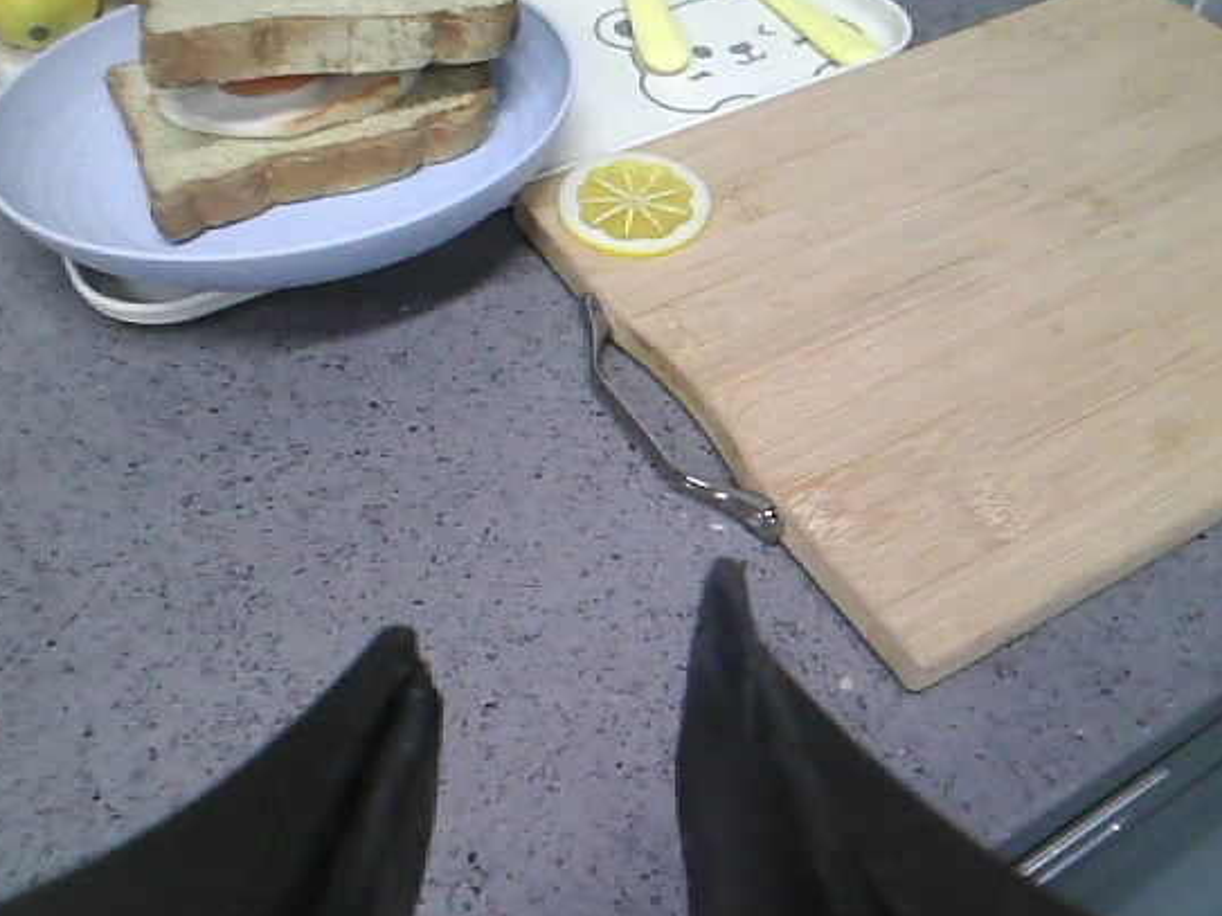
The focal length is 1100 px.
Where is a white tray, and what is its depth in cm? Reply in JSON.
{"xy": [626, 104], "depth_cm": 48.5}
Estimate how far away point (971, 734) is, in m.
0.300
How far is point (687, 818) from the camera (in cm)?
12.3
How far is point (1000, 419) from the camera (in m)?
0.350
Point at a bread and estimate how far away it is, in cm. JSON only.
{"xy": [226, 23], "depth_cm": 37.7}
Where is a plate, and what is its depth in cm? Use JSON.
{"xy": [55, 160], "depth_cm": 43.5}
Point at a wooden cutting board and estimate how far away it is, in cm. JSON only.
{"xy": [975, 318], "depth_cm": 37.9}
